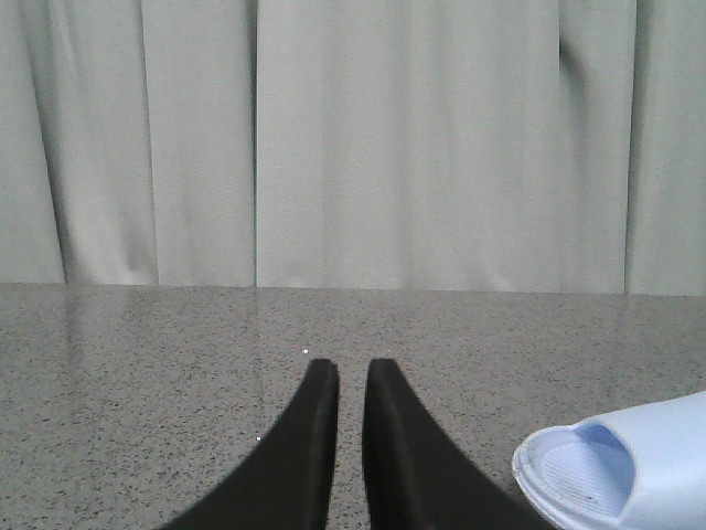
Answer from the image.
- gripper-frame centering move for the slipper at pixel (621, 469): 13.2 centimetres right / 12.5 centimetres down
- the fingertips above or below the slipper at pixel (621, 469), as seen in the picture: above
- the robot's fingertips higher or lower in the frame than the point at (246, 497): higher
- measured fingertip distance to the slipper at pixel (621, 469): 21.4 centimetres
